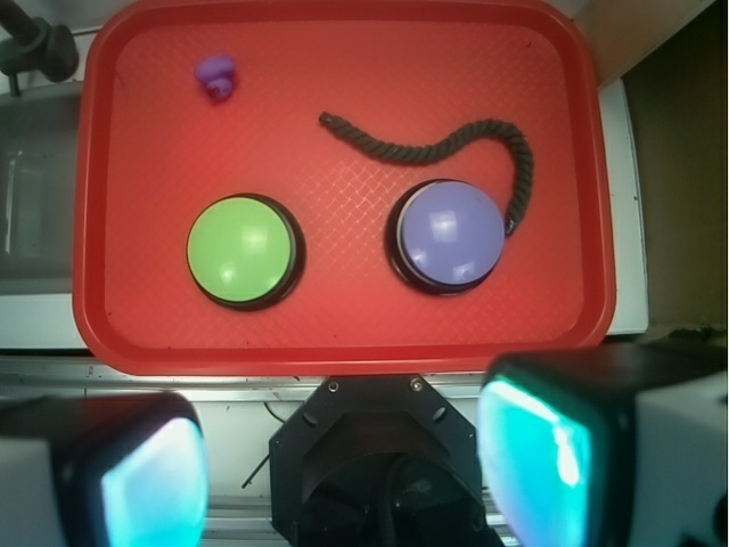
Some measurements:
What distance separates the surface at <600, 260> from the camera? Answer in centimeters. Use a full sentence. The distance from the camera to the surface at <600, 260> is 28.2 centimeters.
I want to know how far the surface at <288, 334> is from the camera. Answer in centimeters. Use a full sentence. The camera's distance to the surface at <288, 334> comes out to 28.5 centimeters.
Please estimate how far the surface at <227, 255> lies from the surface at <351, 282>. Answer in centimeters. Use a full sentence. Measured in 3D, the distance from the surface at <227, 255> to the surface at <351, 282> is 9.3 centimeters.
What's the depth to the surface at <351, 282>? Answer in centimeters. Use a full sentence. The camera's distance to the surface at <351, 282> comes out to 28.8 centimeters.
